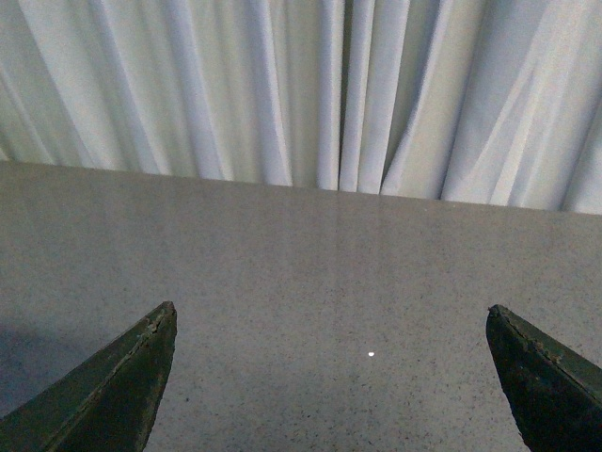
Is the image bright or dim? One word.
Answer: Dim
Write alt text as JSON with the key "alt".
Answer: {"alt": "Two dark gripper fingers over an empty grey-brown surface, with a pale curtain behind"}
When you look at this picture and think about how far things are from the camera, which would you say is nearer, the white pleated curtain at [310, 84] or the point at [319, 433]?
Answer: point at [319, 433]
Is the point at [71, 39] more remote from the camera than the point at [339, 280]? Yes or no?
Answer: yes
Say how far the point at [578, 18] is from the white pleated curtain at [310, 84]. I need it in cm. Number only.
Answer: 35.3
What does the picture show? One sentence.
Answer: A bare, speckled grey-brown surface lies in front of a pale pleated curtain, with two dark gripper fingers at the lower corners.
